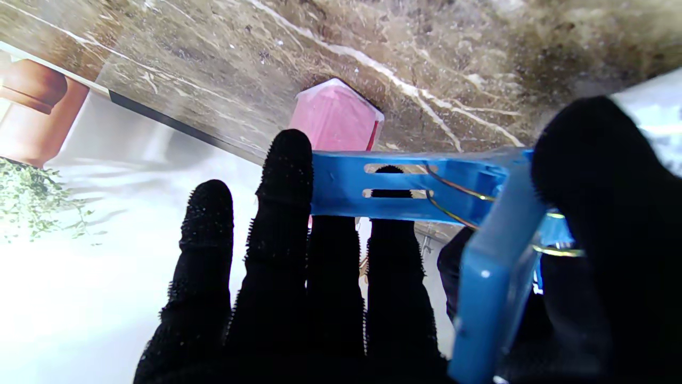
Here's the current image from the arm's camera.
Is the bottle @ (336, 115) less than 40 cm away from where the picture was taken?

Yep.

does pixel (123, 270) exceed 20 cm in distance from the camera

Yep.

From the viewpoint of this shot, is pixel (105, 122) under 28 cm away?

Nope.

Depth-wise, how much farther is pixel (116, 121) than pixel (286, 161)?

About 42.5 cm.

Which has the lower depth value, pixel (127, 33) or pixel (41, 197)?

Pixel (127, 33).

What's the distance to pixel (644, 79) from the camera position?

About 12.4 cm.

